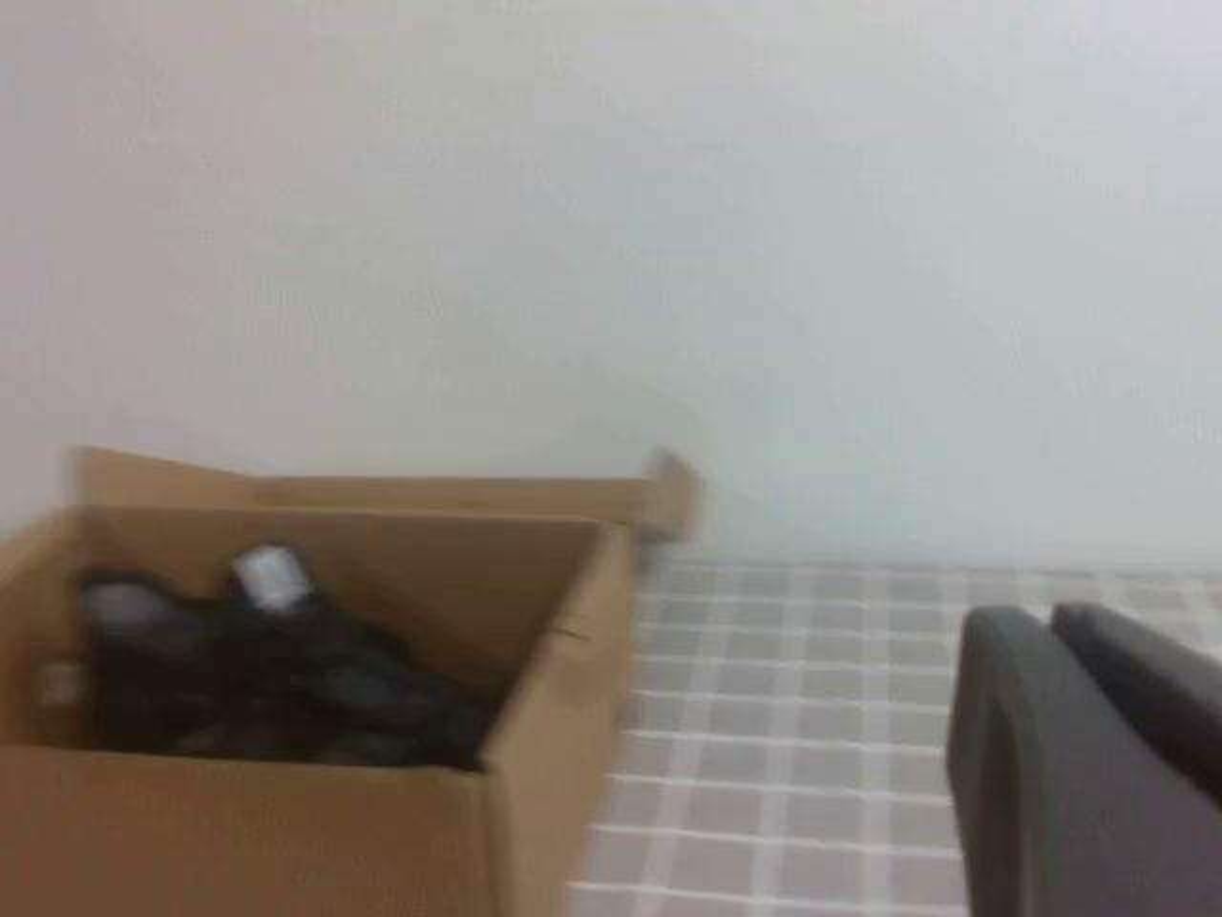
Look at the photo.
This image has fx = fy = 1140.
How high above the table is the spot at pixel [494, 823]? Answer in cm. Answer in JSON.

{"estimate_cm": 9.8}

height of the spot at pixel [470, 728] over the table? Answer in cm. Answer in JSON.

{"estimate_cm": 4.8}

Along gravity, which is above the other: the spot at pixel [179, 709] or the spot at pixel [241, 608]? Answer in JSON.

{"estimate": "spot at pixel [241, 608]"}

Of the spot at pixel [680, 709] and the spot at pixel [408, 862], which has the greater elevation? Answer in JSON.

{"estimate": "spot at pixel [408, 862]"}

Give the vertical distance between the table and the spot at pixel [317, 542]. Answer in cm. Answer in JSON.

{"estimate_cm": 11.0}

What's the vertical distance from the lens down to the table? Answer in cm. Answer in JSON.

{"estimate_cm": 36.8}

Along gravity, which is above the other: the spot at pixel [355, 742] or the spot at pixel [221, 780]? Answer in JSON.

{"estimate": "spot at pixel [221, 780]"}

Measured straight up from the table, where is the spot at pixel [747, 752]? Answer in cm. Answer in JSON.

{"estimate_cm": 0.0}

